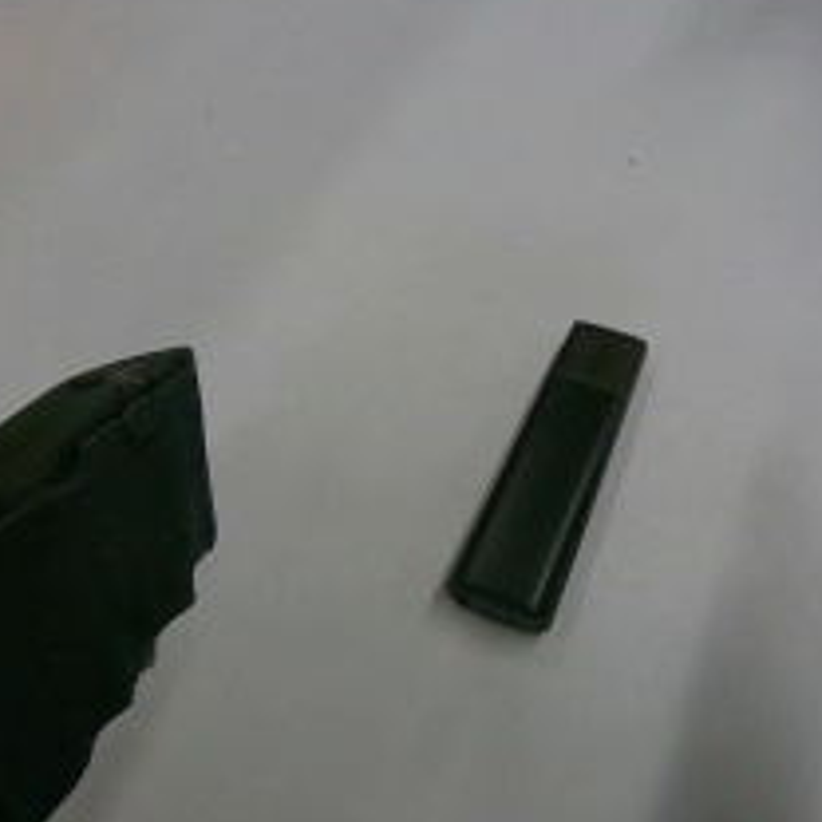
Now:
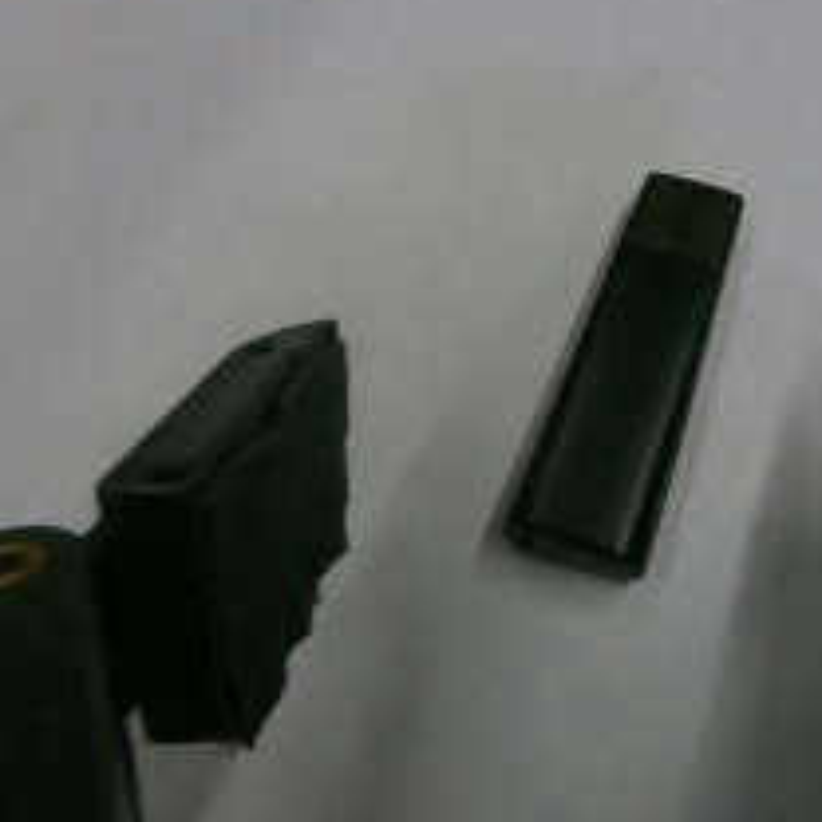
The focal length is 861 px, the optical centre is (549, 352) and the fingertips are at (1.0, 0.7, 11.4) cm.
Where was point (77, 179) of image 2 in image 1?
[128, 313]
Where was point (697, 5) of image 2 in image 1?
[629, 184]
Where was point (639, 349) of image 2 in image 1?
[558, 456]
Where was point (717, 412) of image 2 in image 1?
[619, 506]
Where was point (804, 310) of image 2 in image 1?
[693, 430]
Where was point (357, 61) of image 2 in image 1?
[356, 225]
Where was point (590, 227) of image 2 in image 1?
[531, 362]
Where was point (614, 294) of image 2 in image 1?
[542, 413]
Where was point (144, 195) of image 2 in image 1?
[181, 327]
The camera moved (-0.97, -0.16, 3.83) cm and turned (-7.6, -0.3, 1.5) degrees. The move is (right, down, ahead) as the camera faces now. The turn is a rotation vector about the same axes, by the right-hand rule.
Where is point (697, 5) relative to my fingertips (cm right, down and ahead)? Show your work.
In image 1: (629, 184)
Lens distortion: small
Without the rotation = (629, 184) rotated by (7.6, 0.3, -1.5) degrees = (630, 59)
Shift in x = 630 − 697 = -67 px
Pixels from centre = 630 − 549 = 81 px
Depth = (focal length × move right − pixels from centre × move ahead) ÷ shift = (861 × (-0.97) − 81 × 3.83) ÷ (-67) = (-835.17 − 310.23) ÷ (-67) = -1145.4 ÷ (-67) = 17.1 cm
Right of the camera = (x − centre x) × depth ÷ focal length = (697 − 549) × 17.1 ÷ 861 = 2.9 cm
Down from the camera = (y − centre y) × depth ÷ focal length = (5 − 352) × 17.1 ÷ 861 = -6.9 cm
Offset = (right, down, depth) − fingertips = (2.9, -6.9, 17.1) − (1.0, 0.7, 11.4) = (1.9, -7.6, 5.7) cm
Between the fingers? no
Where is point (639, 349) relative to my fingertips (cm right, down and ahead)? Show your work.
In image 1: (558, 456)
Lens distortion: small
Without the rotation = (558, 456) rotated by (7.6, 0.3, -1.5) degrees = (564, 341)
Shift in x = 564 − 639 = -75 px
Pixels from centre = 564 − 549 = 15 px
Depth = (focal length × move right − pixels from centre × move ahead) ÷ shift = (861 × (-0.97) − 15 × 3.83) ÷ (-75) = (-835.17 − 57.45) ÷ (-75) = -892.62 ÷ (-75) = 11.9 cm
Right of the camera = (x − centre x) × depth ÷ focal length = (639 − 549) × 11.9 ÷ 861 = 1.2 cm
Down from the camera = (y − centre y) × depth ÷ focal length = (349 − 352) × 11.9 ÷ 861 = 0.0 cm
Offset = (right, down, depth) − fingertips = (1.2, 0.0, 11.9) − (1.0, 0.7, 11.4) = (0.2, -0.7, 0.5) cm
Between the fingers? maybe
